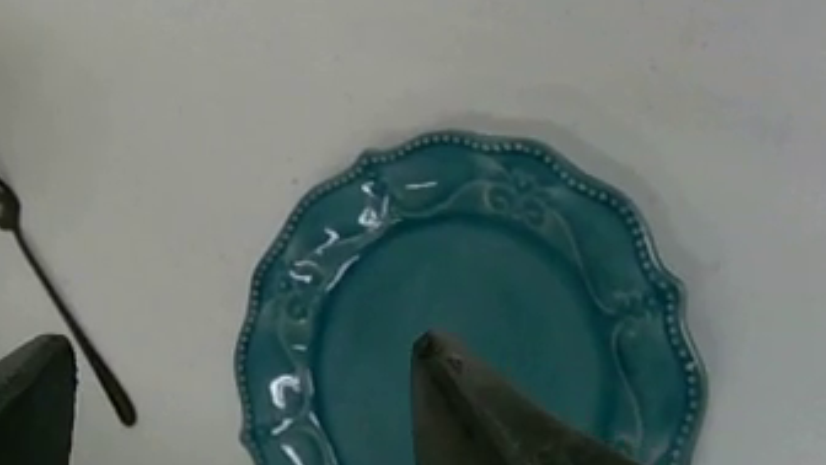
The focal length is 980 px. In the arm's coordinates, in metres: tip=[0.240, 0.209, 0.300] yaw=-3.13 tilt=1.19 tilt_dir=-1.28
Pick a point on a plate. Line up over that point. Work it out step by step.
Plate: at (480, 239)
Where the gripper would land: (666, 396)
Offset right in the picture ~ -0.070 m
Offset up in the picture ~ 0.068 m
Picture right, in the arm's axes = (cos(yaw), sin(yaw)) = (cos(-3.13), sin(-3.13)) = (-1.000, -0.012)
Picture up, in the arm's axes = (-sin(yaw), cos(yaw)) = (0.012, -1.000)
Move = offset right * picture right + offset up * picture up = -0.070 * (-1.000, -0.012) + 0.068 * (0.012, -1.000) = (0.071, -0.067) m
Goal = tip + move = (0.240, 0.209) + (0.071, -0.067) = (0.311, 0.142) m
Length of the move = sqrt(0.071**2 + (-0.067)**2) = 0.098 m
Lined up already (within 0.02 m)? 0.098 >= 0.02, so no
